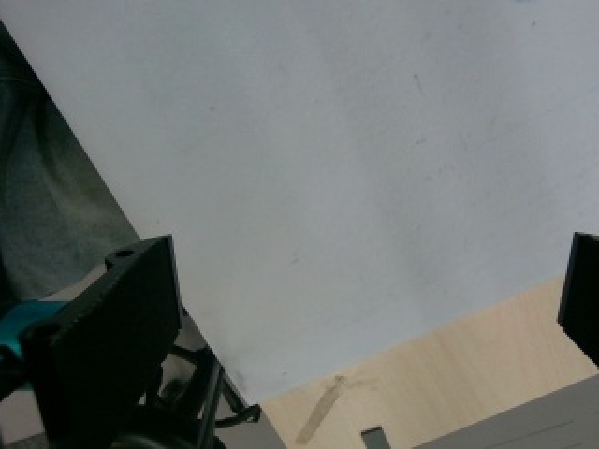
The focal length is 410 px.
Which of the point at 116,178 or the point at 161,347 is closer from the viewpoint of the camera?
the point at 161,347

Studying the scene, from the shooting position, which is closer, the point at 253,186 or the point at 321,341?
the point at 253,186

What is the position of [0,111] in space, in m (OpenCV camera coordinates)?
(-0.284, -0.108, 0.403)

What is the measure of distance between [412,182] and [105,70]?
0.23m

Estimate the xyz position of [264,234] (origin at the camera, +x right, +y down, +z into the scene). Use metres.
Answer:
(-0.026, 0.008, 0.314)

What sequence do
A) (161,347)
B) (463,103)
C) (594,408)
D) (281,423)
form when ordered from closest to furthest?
1. (161,347)
2. (463,103)
3. (281,423)
4. (594,408)

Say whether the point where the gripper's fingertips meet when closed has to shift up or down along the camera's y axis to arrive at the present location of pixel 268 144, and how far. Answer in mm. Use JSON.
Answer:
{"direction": "up", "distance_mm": 64}

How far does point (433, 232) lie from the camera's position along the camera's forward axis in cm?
30.4

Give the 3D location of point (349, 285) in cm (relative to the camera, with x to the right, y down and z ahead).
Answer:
(4.0, 4.8, 32.0)

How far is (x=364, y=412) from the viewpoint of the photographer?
37.0 cm

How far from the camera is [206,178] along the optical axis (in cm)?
30.6

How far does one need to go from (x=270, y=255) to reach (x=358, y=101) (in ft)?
0.43

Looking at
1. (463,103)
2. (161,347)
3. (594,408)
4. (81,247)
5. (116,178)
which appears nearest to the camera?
(161,347)

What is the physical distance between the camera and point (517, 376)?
1.142 feet

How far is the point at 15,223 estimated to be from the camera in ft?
1.32

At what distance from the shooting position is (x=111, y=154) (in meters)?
0.31

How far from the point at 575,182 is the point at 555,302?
0.10 meters

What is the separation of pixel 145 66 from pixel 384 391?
32.8 centimetres

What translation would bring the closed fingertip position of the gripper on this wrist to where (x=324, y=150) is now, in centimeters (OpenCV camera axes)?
(0.3, -6.0, 18.3)

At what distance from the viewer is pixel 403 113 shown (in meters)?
0.28

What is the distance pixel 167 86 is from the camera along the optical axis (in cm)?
29.2

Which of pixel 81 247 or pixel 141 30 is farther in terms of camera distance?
pixel 81 247

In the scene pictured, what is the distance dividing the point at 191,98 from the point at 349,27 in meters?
0.12

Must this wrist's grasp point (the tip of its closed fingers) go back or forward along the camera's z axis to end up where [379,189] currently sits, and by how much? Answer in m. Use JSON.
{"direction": "forward", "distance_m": 0.187}

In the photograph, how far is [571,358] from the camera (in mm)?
339

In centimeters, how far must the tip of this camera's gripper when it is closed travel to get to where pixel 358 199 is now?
19.4

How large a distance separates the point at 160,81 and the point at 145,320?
0.814 ft
